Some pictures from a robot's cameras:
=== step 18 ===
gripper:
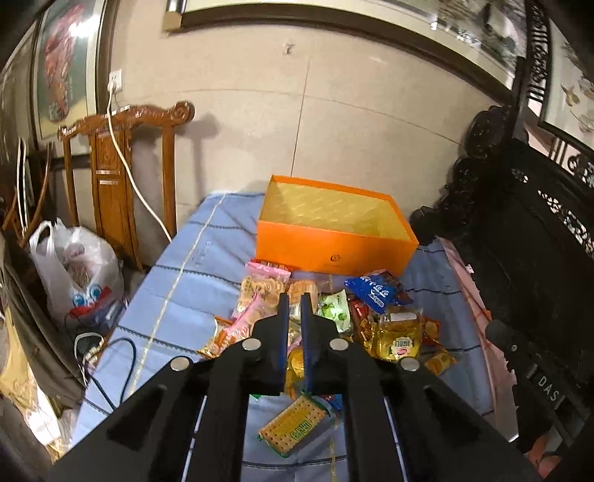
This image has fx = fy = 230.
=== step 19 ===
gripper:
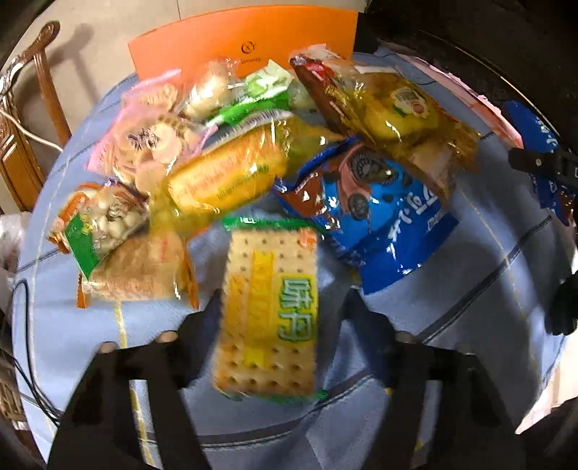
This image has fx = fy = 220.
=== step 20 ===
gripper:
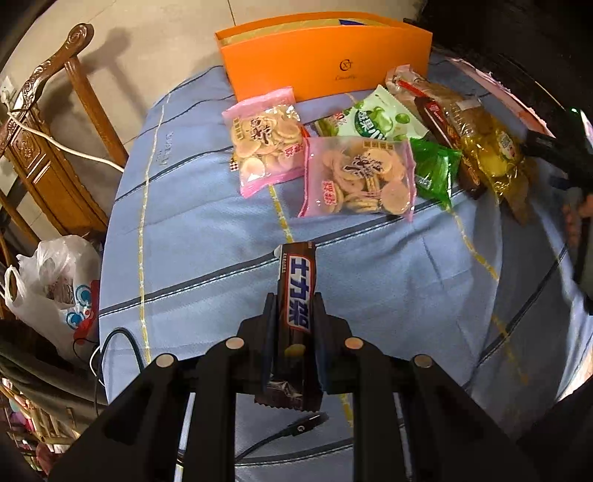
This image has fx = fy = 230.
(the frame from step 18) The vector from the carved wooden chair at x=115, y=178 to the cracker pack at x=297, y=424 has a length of 770 millimeters.
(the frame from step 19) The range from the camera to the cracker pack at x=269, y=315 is 89 millimeters.
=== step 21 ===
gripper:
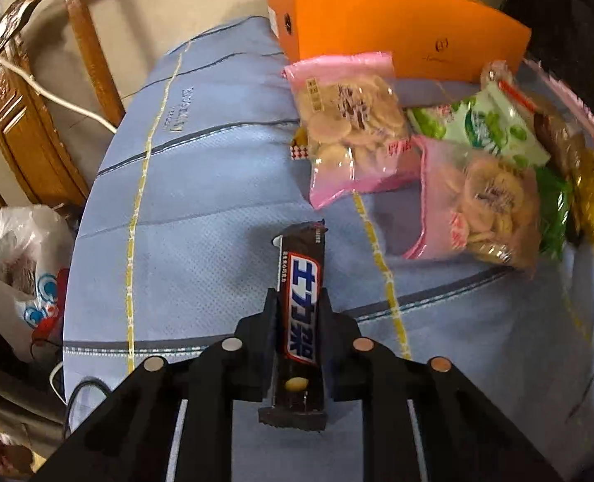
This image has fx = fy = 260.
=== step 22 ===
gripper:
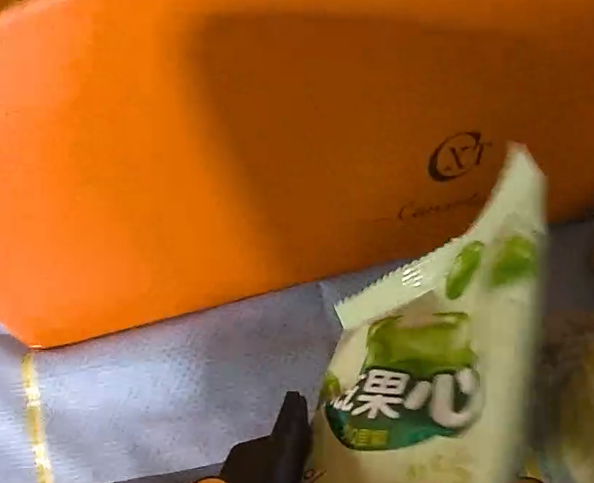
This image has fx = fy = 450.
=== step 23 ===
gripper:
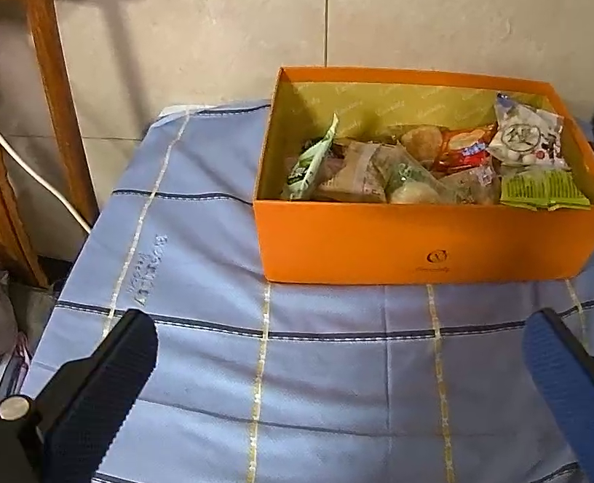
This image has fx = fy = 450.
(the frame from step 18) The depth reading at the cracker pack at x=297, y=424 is 239 millimeters.
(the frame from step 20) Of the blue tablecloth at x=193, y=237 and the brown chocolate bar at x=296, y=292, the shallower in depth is the brown chocolate bar.
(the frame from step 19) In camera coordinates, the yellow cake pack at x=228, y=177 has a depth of 109 millimeters.
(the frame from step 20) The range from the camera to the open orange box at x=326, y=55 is 221 millimeters.
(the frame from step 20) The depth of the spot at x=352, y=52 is 221 millimeters.
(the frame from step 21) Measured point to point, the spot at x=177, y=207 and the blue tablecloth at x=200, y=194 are 19 millimeters apart.
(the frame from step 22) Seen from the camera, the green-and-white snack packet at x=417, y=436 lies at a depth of 77 millimeters.
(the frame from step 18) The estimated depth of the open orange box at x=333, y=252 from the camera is 445 millimeters.
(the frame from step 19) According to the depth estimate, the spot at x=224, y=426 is 72 millimeters from the camera.
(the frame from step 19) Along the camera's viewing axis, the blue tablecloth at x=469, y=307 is 96 millimeters out.
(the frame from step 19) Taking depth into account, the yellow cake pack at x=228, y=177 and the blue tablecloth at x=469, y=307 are 160 millimeters apart.
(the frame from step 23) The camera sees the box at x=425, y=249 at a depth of 391 millimeters.
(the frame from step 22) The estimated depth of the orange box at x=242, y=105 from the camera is 102 millimeters.
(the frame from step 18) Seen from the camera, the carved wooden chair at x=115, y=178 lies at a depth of 527 millimeters.
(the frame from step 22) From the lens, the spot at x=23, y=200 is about 103 millimeters away.
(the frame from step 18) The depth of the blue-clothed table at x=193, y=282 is 418 millimeters.
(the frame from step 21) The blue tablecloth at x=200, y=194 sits 165 millimeters from the camera.
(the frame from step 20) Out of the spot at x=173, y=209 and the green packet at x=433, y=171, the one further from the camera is the spot at x=173, y=209.
